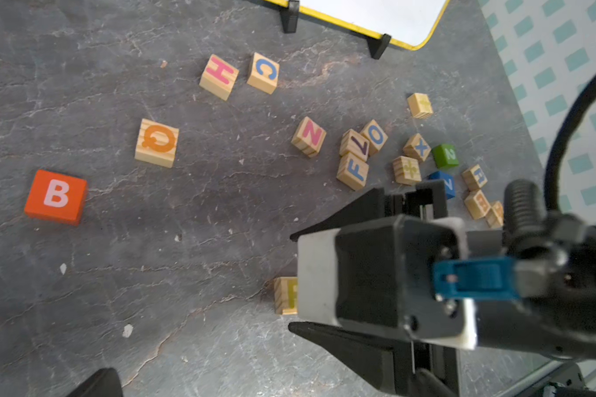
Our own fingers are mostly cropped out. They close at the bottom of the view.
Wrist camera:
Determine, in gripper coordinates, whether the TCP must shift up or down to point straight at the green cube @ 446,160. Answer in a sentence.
To aim directly at the green cube @ 446,160, the end effector must shift, in its own frame, down.
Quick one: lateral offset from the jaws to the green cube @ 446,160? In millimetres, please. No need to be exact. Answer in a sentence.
Taken left-right from the claw, the green cube @ 446,160 is located 263 mm to the right.
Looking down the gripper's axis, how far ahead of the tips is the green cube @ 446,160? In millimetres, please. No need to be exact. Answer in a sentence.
The approach-axis offset between the TCP and the green cube @ 446,160 is 346 mm.
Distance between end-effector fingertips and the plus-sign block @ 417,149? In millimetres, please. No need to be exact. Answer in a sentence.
Distance from the claw tips to the plus-sign block @ 417,149 is estimated at 391 mm.
